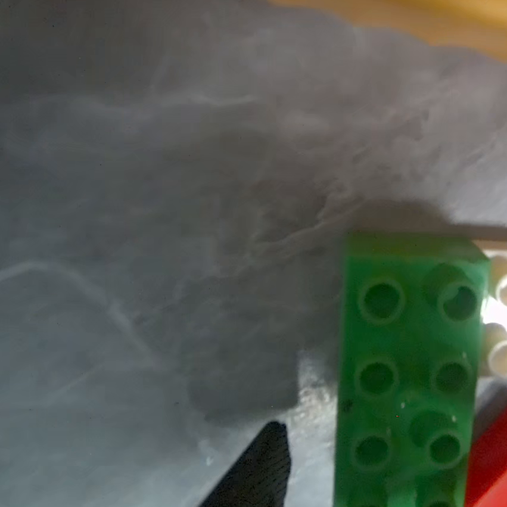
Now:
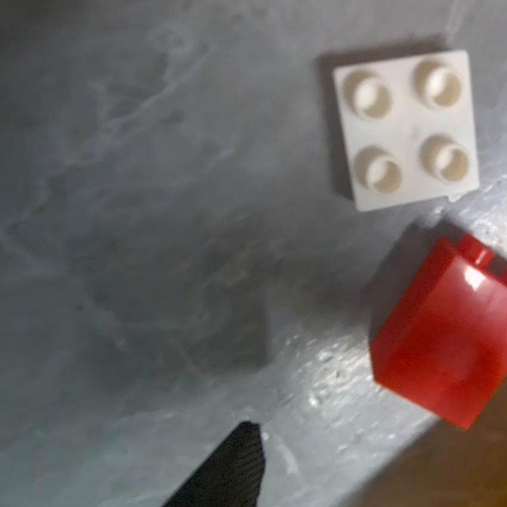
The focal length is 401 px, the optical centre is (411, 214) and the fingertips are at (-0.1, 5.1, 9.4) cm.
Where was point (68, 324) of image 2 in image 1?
[160, 417]
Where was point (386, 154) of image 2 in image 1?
out of view
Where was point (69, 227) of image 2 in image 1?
[190, 329]
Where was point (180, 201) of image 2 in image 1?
[299, 324]
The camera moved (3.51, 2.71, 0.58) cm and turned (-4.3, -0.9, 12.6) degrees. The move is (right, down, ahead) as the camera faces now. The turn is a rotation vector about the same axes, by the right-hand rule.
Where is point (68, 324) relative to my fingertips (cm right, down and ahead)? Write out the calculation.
Match in image 1: (160, 417)
Lens distortion: small
Corrected for the turn = (160, 417) rotated by (4.3, 0.9, -12.6) degrees = (223, 425)
Disparity in x = 223 - 68 = 155 px
Pixels from centre = 223 - 411 = -188 px
Depth = (focal length * move right - pixels from centre * move ahead) / disparity = (401 * 3.51 - (-188) * 0.58) / 155 = (1407.51 - (-109.04)) / 155 = 1516.55 / 155 = 9.8 cm
Right of the camera ≈ -8.4 cm
Down from the camera ≈ 2.5 cm
Offset = (right, down, depth) - fingertips = (-8.4, 2.5, 9.8) - (-0.1, 5.1, 9.4) = (-8.3, -2.6, 0.4) cm
Is that point where the fingertips would close? no
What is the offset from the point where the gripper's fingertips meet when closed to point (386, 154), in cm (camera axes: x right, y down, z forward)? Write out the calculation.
Match in image 1: out of view, so can't triangulate
Depth by eye ≈ 9.3 cm
Right of the camera = (x - centre x) * depth / focal length = (386 - 411) * 9.3 / 401 = -0.6 cm
Down from the camera = (y - centre y) * depth / focal length = (154 - 214) * 9.3 / 401 = -1.4 cm
Offset = (right, down, depth) - fingertips = (-0.6, -1.4, 9.3) - (-0.1, 5.1, 9.4) = (-0.5, -6.5, -0.1) cm
Is that point where the fingertips would close? no
